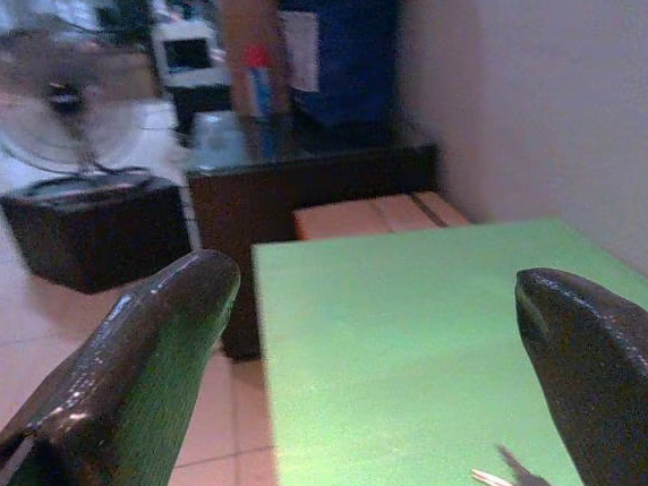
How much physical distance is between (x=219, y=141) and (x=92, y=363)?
3.357 feet

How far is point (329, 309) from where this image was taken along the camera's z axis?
1.633 feet

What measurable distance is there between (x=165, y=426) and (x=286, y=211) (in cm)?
88.2

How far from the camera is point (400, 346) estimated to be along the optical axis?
44.8cm

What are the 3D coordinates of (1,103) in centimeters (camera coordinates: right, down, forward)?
(-87.5, -37.9, 126.7)

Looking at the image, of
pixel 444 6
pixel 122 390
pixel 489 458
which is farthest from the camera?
pixel 444 6

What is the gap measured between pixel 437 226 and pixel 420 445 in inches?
21.67

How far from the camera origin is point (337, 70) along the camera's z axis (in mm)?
1046

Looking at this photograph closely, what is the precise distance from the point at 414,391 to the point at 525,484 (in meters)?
0.108

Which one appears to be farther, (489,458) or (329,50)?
(329,50)

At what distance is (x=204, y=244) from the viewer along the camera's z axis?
3.121 ft

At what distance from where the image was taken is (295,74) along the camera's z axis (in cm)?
111.6

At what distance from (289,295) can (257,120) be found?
0.761 meters

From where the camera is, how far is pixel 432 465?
1.106ft

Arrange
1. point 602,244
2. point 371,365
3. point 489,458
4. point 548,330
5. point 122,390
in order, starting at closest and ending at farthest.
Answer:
point 122,390 → point 548,330 → point 489,458 → point 371,365 → point 602,244

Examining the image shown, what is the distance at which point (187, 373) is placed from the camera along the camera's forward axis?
81 millimetres

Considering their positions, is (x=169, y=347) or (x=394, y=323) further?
(x=394, y=323)

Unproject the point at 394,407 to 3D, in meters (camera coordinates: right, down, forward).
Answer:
(0.059, 0.137, 0.384)

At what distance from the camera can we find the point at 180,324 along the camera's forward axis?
7.7 centimetres

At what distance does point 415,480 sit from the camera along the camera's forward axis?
327 millimetres

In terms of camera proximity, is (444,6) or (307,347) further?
(444,6)

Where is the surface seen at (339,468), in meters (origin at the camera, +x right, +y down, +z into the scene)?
(0.011, 0.164, 0.337)

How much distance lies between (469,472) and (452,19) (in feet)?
2.590
